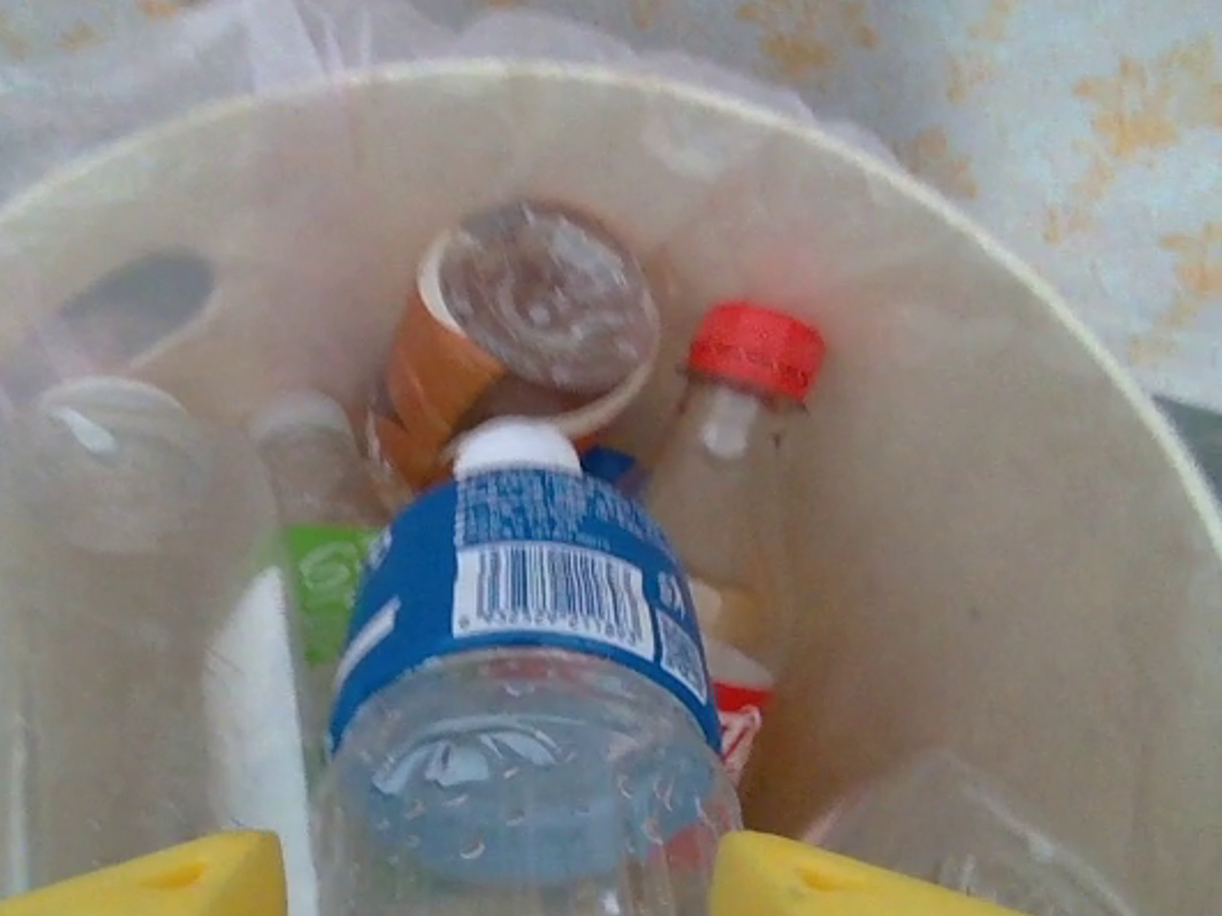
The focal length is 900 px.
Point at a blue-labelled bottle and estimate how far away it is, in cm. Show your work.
Pixel: (525, 799)
Edge pixels: (331, 752), (718, 763)
Size in pixels = √((718 − 331)² + (763 − 752)²) = 387 px
Physical size ≈ 6.2 cm
Depth = focal length × physical size / size in pixels = 900 × 6.2 / 387 = 14.4 cm
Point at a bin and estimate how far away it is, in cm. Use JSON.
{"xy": [1006, 528], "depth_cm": 18.3}
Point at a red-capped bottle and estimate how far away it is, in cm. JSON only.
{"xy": [755, 357], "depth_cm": 20.4}
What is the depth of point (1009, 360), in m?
0.17
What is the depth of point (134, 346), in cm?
21.4
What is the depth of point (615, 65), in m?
0.18
